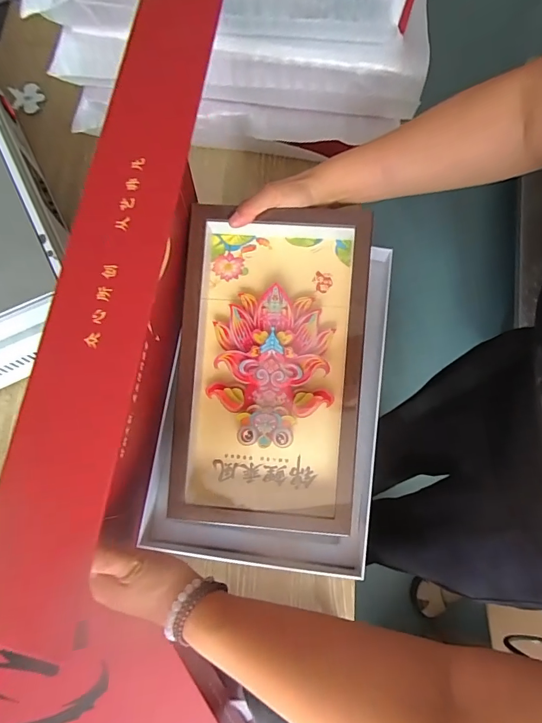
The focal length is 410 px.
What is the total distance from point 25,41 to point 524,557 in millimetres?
1056

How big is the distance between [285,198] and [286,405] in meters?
0.23

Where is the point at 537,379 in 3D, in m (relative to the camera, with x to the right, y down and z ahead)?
(0.168, 0.012, 0.252)

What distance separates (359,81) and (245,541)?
1.880ft

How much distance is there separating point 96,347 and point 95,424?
0.04 m

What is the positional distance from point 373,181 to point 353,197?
0.03 m

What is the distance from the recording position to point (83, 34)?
545 millimetres

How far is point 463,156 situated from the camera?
1.267 ft

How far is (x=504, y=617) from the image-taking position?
49.4 cm

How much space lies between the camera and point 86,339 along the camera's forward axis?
0.718 feet

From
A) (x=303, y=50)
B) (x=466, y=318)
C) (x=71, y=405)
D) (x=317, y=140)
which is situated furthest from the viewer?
(x=466, y=318)

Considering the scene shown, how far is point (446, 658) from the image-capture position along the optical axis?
229mm

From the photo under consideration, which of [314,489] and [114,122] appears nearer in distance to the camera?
[114,122]

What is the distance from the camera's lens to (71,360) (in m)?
0.21

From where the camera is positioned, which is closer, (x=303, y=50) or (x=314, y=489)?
(x=314, y=489)

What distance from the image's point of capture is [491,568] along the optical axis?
1.475 ft

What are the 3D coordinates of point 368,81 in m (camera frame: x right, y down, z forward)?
(0.121, -0.343, 0.529)

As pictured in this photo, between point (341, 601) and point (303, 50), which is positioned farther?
point (303, 50)

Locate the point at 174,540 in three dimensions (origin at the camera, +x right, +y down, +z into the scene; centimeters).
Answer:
(-11.0, 20.6, 45.5)

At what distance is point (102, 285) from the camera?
0.743 feet

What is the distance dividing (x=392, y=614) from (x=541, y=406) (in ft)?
3.57

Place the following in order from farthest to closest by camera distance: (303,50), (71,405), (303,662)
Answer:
(303,50) → (303,662) → (71,405)

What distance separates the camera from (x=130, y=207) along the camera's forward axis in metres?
0.24
